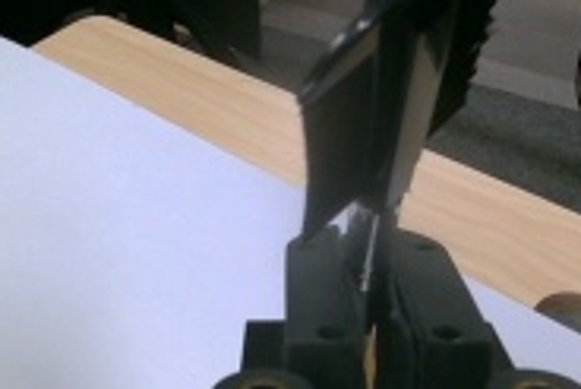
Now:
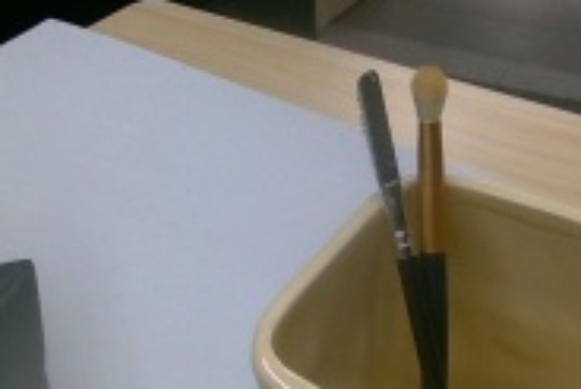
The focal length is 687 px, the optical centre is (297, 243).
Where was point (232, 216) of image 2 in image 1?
[178, 271]
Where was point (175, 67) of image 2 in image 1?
[124, 106]
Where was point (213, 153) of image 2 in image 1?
[161, 203]
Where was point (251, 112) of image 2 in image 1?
[195, 161]
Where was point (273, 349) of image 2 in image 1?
out of view
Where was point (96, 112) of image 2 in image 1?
[50, 151]
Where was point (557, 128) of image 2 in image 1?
[466, 187]
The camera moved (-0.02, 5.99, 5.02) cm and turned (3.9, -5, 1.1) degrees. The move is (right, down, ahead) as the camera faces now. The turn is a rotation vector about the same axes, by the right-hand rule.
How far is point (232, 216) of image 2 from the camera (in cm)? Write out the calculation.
Match in image 1: (178, 271)
Lens distortion: small
Corrected for the turn = (178, 271) rotated by (-3.9, 5, -1.1) degrees = (240, 319)
Parallax in y = 319 − 216 = 103 px
Pixels from centre = 319 − 243 = 76 px
Depth = (focal length × move down − pixels from centre × move ahead) ÷ parallax = (687 × 5.99 − 76 × 5.02) ÷ 103 = (4115.13 − 381.52) ÷ 103 = 3733.61 ÷ 103 = 36.2 cm
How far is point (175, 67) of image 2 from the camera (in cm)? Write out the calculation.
Match in image 1: (124, 106)
Lens distortion: small
Corrected for the turn = (124, 106) rotated by (-3.9, 5, -1.1) degrees = (186, 159)
Parallax in y = 159 − 67 = 92 px
Pixels from centre = 159 − 243 = -84 px
Depth = (focal length × move down − pixels from centre × move ahead) ÷ parallax = (687 × 5.99 − (-84) × 5.02) ÷ 92 = (4115.13 − (-421.68)) ÷ 92 = 4536.81 ÷ 92 = 49.3 cm
